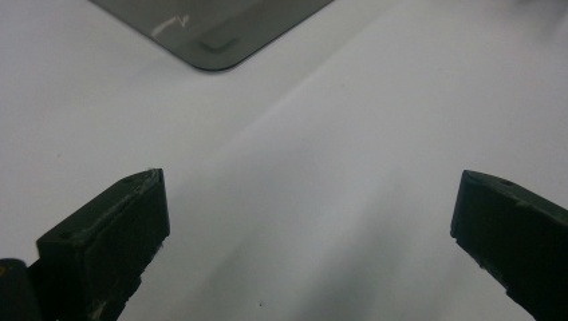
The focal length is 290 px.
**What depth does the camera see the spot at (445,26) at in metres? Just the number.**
0.230

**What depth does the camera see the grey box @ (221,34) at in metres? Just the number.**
0.209

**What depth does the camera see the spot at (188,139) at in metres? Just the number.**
0.159

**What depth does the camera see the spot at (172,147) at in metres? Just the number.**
0.156

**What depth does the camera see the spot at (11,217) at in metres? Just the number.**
0.132

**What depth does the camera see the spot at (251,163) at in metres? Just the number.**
0.153

